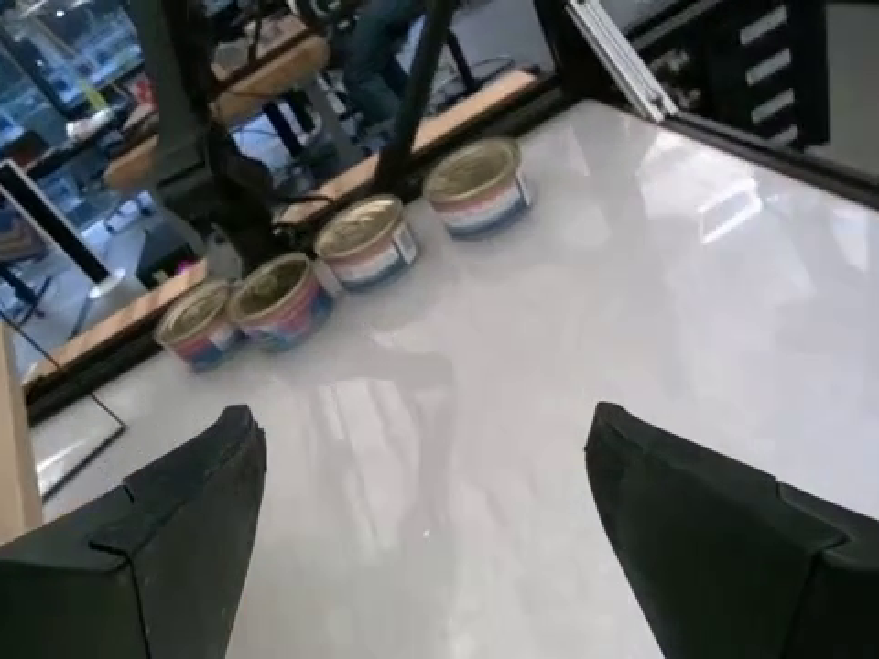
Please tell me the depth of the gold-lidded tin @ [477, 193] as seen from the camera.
In this image, the depth of the gold-lidded tin @ [477, 193] is roughly 46 cm.
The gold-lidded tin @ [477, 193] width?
The real width of the gold-lidded tin @ [477, 193] is roughly 7 cm.
